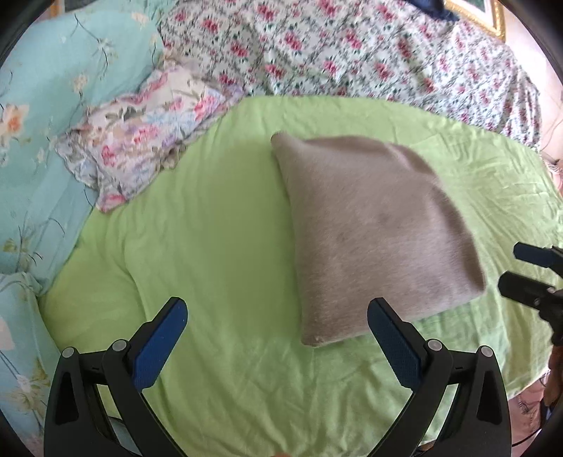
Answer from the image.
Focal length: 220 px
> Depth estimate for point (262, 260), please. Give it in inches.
About 9.9 inches.
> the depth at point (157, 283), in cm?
Around 23.8 centimetres.
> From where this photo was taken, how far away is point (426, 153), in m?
That's 0.360 metres.
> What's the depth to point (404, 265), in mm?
Roughly 190 millimetres from the viewpoint.
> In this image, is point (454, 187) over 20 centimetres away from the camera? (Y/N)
Y
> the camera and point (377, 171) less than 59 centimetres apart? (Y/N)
Y
